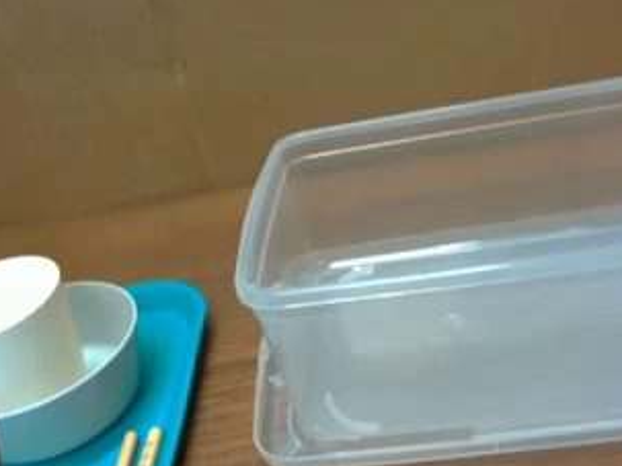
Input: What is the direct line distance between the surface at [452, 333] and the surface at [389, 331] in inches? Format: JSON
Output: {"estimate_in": 1.1}
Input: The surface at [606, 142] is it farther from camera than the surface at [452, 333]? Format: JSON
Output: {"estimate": true}
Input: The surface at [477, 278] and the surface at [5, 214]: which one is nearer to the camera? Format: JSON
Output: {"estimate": "surface at [477, 278]"}
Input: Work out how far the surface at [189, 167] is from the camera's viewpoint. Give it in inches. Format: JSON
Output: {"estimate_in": 25.4}
